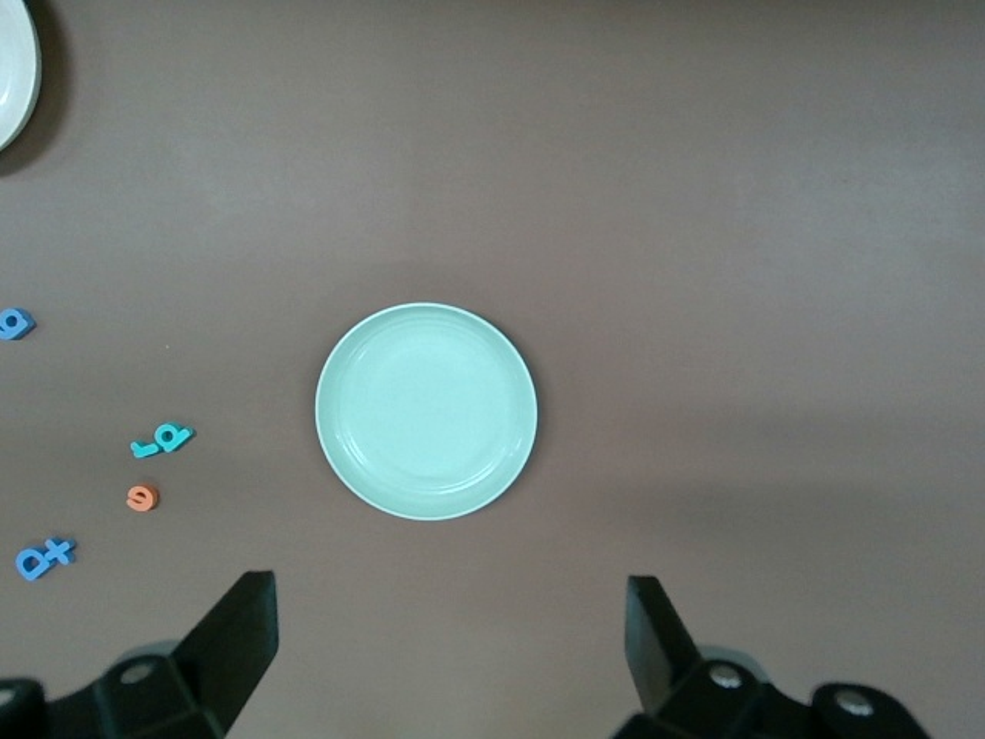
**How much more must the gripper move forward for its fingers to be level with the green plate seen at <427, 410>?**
386mm.

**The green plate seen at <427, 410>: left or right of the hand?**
I'd say left.

